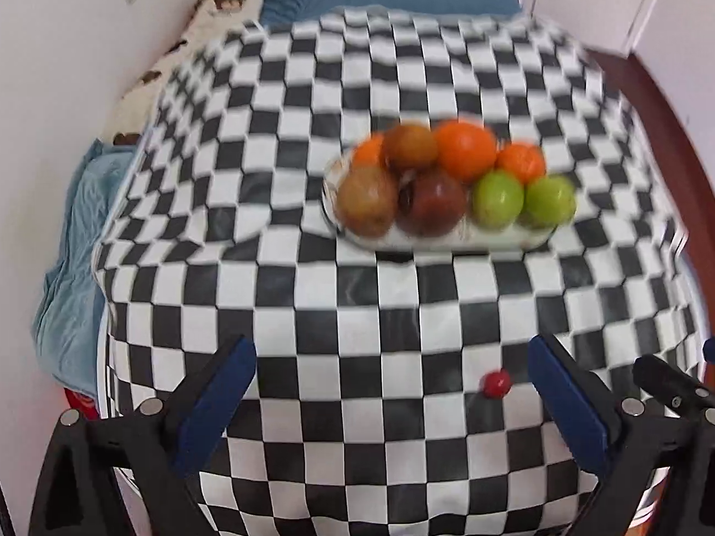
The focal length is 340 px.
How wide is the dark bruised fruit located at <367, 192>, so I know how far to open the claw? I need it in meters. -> 0.054 meters
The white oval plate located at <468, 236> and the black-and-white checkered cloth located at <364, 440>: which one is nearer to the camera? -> the black-and-white checkered cloth
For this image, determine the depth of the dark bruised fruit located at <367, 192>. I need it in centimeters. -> 29.1 centimeters
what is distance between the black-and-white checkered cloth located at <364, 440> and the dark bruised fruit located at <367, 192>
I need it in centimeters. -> 21.6 centimeters
